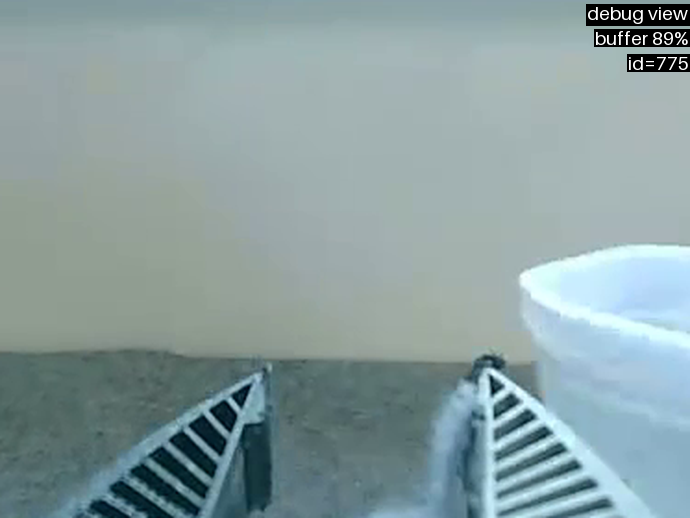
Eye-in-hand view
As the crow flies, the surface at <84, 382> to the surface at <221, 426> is forty-one centimetres.
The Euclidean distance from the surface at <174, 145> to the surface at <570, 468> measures forty-one centimetres.
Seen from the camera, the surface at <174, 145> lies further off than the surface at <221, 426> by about thirty-six centimetres.
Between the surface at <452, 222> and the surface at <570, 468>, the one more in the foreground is the surface at <570, 468>.
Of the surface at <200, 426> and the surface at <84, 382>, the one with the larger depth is the surface at <84, 382>.
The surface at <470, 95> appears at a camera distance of forty-eight centimetres.
